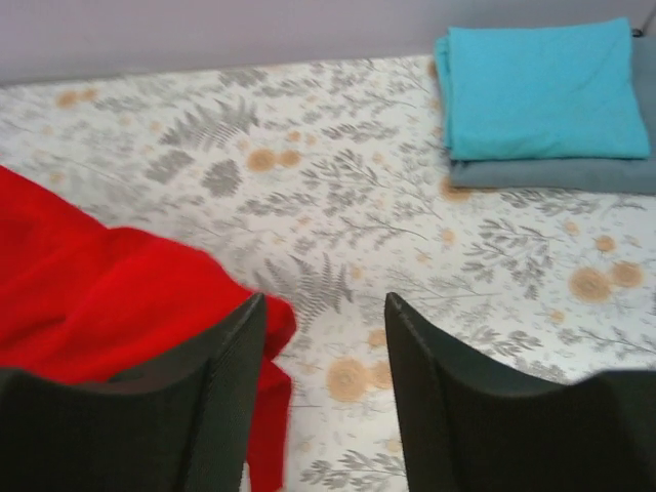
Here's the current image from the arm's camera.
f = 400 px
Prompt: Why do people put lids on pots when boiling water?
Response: A lid traps heat, so the water boils faster and uses less energy.

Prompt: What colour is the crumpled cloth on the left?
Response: Bright red

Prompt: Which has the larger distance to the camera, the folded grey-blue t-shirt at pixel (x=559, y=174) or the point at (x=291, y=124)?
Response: point at (x=291, y=124)

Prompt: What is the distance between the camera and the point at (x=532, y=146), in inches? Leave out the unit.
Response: 17.7

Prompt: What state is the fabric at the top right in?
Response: Neatly folded and stacked

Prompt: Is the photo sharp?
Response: No, it looks rather soft and a little blurry.

